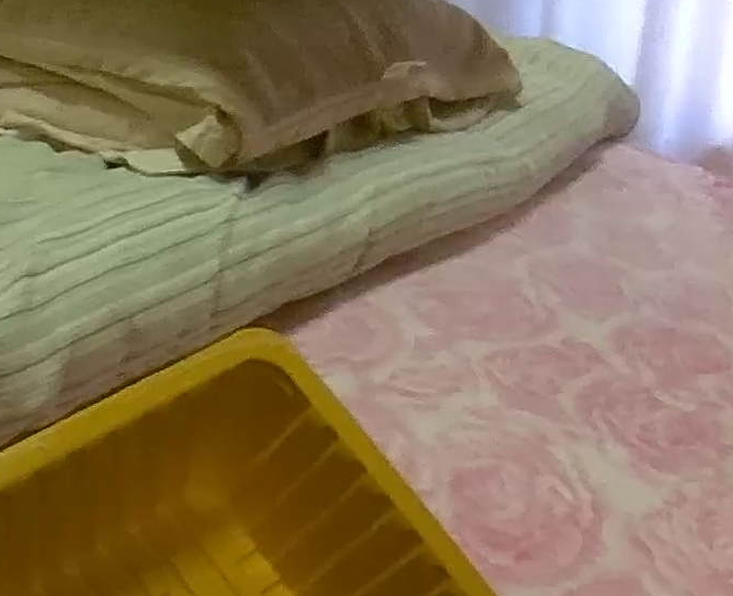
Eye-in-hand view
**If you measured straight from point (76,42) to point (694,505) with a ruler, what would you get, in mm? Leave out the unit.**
605

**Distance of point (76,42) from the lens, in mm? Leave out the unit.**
662

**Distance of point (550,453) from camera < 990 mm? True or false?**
true

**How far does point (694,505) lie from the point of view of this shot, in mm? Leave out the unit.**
476

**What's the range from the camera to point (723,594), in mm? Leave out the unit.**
407

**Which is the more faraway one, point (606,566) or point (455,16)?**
point (455,16)

